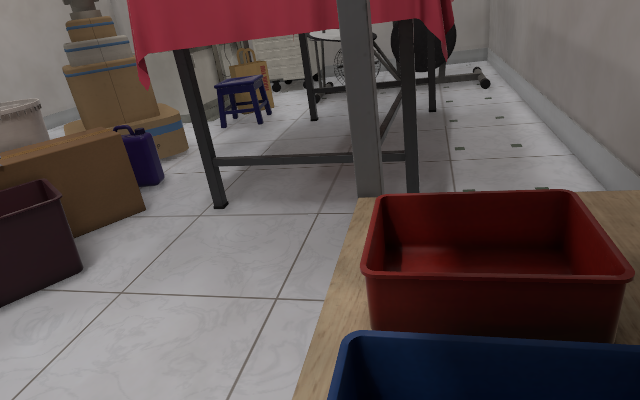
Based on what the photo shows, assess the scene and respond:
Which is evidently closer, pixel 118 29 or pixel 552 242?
pixel 552 242

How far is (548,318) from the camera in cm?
36.8

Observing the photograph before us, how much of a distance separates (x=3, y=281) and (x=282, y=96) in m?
2.40

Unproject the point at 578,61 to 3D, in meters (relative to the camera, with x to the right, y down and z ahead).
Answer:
(0.844, -0.452, 1.359)

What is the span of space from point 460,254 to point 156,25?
96.0 cm

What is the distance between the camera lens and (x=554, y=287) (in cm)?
35.3

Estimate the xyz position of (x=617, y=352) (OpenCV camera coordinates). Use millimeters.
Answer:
(195, 100, 273)

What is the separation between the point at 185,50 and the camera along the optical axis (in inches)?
46.59

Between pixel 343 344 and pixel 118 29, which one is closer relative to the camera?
pixel 343 344

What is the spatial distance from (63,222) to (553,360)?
112.1 cm

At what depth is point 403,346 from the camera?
311 millimetres

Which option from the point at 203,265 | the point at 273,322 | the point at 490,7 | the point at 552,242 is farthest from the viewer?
the point at 490,7

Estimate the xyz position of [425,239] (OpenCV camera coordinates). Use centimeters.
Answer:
(13.9, 5.2, 54.9)

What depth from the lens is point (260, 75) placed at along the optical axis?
246.1 cm

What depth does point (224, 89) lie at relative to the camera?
7.684 feet

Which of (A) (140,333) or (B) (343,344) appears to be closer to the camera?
(B) (343,344)

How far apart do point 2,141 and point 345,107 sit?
1.70 metres

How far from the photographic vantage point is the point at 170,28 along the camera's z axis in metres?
1.07

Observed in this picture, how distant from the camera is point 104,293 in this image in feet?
3.33

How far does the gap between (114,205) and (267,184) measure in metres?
0.52

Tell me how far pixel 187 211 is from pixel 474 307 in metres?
1.18

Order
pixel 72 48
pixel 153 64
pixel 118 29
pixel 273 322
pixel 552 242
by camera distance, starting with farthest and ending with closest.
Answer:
1. pixel 118 29
2. pixel 153 64
3. pixel 72 48
4. pixel 273 322
5. pixel 552 242

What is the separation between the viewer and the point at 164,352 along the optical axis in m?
0.80
